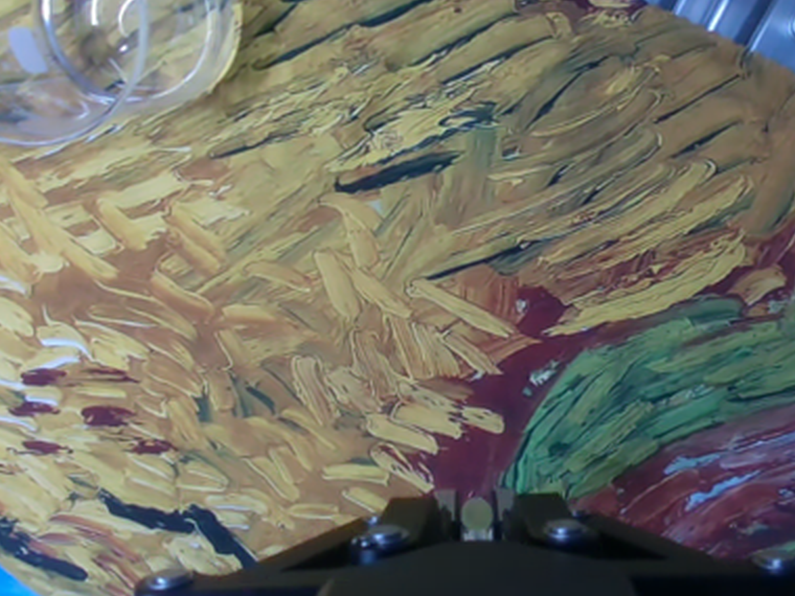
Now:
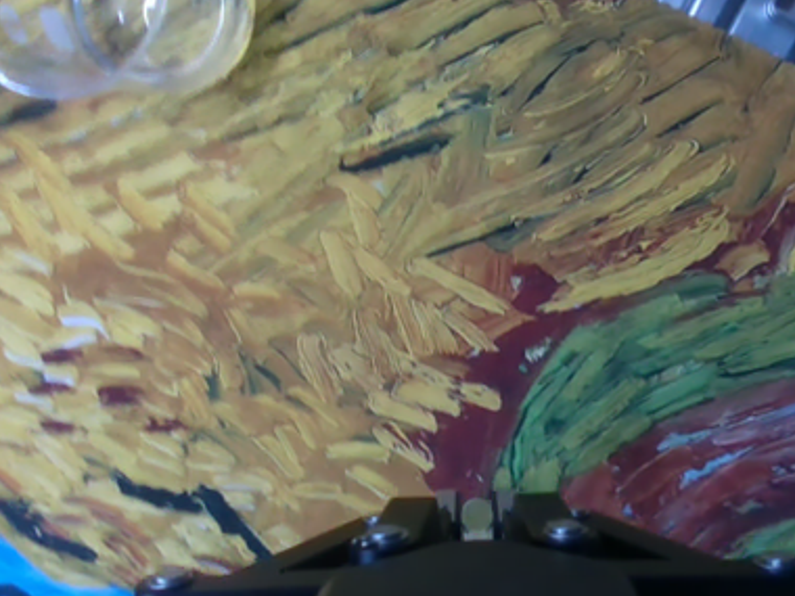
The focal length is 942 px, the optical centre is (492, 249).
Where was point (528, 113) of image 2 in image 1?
[535, 133]
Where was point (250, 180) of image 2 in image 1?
[239, 200]
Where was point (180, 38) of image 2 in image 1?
[161, 51]
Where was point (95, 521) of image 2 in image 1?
[83, 540]
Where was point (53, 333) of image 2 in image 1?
[33, 354]
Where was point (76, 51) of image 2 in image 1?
[46, 66]
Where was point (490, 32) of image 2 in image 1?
[496, 47]
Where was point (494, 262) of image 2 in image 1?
[499, 285]
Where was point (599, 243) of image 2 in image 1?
[608, 266]
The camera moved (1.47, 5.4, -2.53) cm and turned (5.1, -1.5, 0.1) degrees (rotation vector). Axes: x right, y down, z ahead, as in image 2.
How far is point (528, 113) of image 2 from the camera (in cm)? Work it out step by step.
Same point in image 1: (535, 133)
Lens distortion: small
Without the rotation = (535, 133) rotated by (-5.1, 1.5, -0.1) degrees = (559, 217)
Shift in y = 217 - 113 = 104 px
Pixels from centre = 217 - 249 = -32 px
Depth = (focal length · move down - pixels from centre · move ahead) / shift = (942 · 5.4 - (-32) · (-2.53)) / 104 = (5086.8 - 80.96) / 104 = 5005.84 / 104 = 48.1 cm
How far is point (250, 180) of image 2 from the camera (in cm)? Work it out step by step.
Same point in image 1: (239, 200)
Lens distortion: small
Without the rotation = (239, 200) rotated by (-5.1, 1.5, -0.1) degrees = (265, 284)
Shift in y = 284 - 180 = 104 px
Pixels from centre = 284 - 249 = 35 px
Depth = (focal length · move down - pixels from centre · move ahead) / shift = (942 · 5.4 - 35 · (-2.53)) / 104 = (5086.8 - (-88.55)) / 104 = 5175.35 / 104 = 49.8 cm
